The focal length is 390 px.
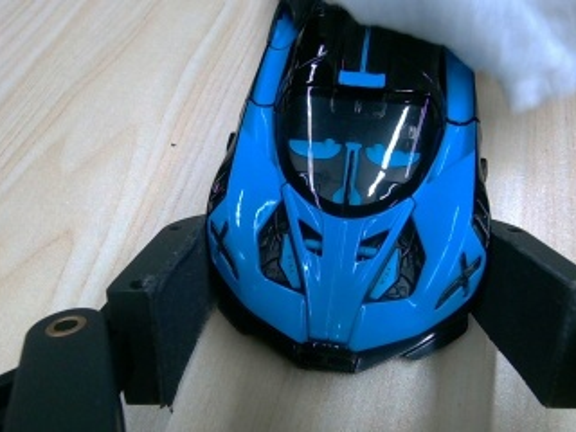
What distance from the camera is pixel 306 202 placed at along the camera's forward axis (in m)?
0.094

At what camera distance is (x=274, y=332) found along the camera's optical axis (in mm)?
90

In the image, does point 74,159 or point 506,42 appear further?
point 74,159

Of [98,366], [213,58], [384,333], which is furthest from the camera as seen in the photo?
[213,58]

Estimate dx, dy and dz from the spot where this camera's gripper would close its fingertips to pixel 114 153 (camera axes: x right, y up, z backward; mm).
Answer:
(-73, 29, -21)

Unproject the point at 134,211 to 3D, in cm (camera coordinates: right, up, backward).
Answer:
(-4.8, 0.1, -12.3)

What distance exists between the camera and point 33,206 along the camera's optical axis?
127 millimetres

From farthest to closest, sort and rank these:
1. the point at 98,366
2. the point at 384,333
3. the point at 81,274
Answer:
1. the point at 81,274
2. the point at 384,333
3. the point at 98,366

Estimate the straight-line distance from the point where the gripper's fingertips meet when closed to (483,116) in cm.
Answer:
6.9

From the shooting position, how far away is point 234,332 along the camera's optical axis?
0.104 m

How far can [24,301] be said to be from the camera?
0.113 metres

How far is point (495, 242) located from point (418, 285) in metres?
0.019

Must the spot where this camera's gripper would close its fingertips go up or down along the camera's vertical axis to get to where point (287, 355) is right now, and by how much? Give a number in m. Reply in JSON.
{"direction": "down", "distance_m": 0.025}

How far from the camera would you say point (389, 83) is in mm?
89

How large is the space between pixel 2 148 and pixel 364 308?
13.5 cm

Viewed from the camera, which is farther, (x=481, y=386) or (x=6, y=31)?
(x=6, y=31)

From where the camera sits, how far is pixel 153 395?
0.068m

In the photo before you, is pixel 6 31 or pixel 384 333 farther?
pixel 6 31

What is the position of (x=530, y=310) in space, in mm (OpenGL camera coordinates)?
(44, -17, -69)

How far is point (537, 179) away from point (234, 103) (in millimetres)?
103

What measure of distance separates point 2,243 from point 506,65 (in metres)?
0.153

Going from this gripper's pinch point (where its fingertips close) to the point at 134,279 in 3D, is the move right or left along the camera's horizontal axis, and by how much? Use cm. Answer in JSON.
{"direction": "left", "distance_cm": 4.0}

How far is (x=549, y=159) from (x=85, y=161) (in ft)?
0.499

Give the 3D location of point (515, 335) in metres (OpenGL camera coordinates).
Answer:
(0.044, -0.023, -0.072)

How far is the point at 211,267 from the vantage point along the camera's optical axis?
0.290 ft

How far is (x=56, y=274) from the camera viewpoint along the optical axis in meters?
0.116

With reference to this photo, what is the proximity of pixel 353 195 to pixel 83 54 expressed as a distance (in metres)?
0.130
